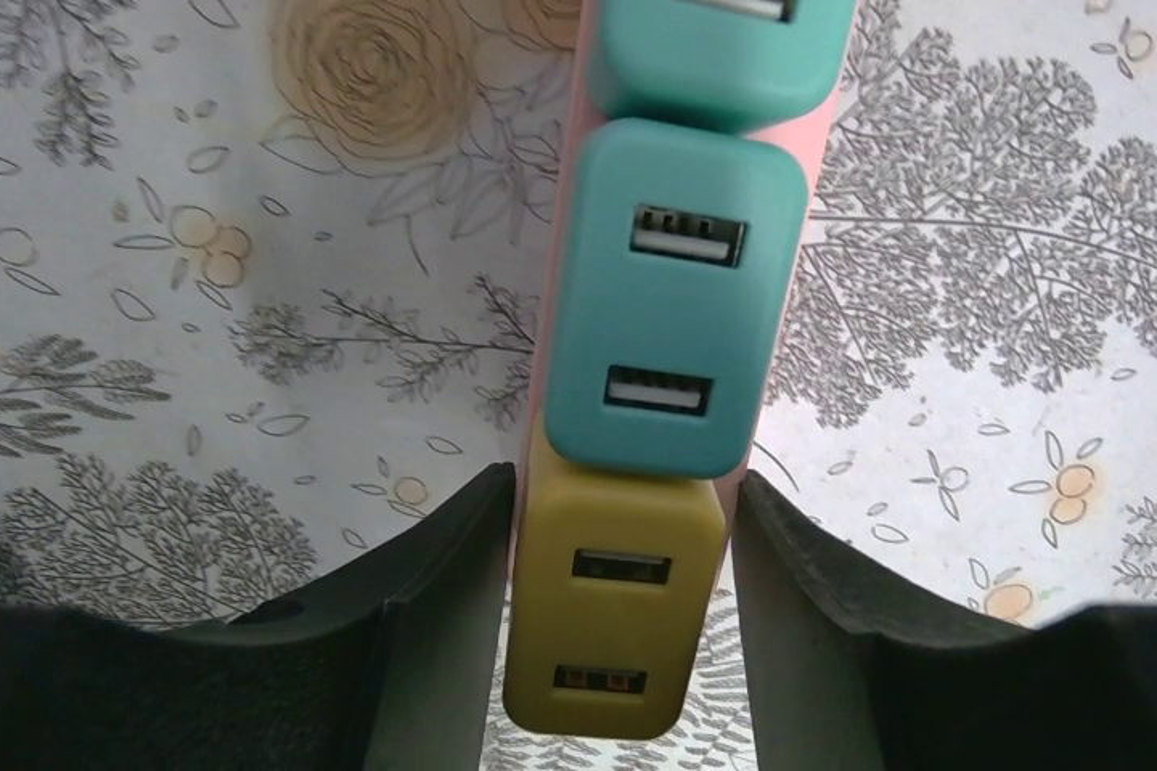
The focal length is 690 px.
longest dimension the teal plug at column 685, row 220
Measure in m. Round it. 0.04 metres
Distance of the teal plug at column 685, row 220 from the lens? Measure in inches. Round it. 3 inches
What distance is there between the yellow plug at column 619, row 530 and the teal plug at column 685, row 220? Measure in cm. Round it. 4 centimetres
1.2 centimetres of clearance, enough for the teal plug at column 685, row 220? no
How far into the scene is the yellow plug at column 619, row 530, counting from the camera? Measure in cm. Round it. 9 centimetres
